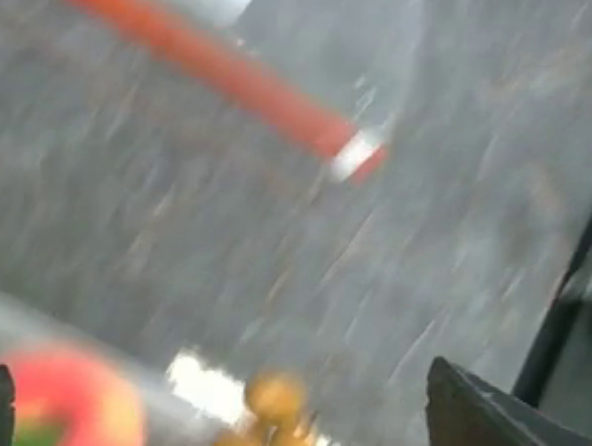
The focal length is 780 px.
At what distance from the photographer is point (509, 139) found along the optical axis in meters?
0.57

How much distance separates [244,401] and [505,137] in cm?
31.5

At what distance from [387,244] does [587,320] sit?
15.0 centimetres

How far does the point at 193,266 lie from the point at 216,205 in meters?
0.04

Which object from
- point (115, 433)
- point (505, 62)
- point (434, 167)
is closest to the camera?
point (115, 433)

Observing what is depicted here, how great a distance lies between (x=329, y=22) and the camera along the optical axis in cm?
54.9

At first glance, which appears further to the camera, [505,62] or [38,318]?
[505,62]

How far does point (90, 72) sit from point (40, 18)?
0.05 metres

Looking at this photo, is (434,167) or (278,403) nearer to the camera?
(278,403)

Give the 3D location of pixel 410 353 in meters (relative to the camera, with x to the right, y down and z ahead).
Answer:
(0.071, 0.083, 0.492)

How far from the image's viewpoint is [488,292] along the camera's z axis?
0.52m

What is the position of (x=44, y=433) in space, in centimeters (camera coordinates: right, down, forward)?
(-8.9, 7.4, 26.4)

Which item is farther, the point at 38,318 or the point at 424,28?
the point at 424,28

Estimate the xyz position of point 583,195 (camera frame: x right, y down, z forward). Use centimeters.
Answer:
(20.2, -1.8, 57.4)

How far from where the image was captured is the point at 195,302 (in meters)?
0.46

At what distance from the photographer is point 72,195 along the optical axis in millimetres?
453

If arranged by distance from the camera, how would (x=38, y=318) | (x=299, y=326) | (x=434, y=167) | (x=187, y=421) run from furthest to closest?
(x=434, y=167) > (x=299, y=326) > (x=38, y=318) > (x=187, y=421)

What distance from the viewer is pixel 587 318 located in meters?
0.54

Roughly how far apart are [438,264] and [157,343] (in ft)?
0.63

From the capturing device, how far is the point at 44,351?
0.28 m

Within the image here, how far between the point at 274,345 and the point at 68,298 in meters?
0.12

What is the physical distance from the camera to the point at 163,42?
19.83 inches

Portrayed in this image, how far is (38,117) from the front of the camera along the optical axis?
0.46 m
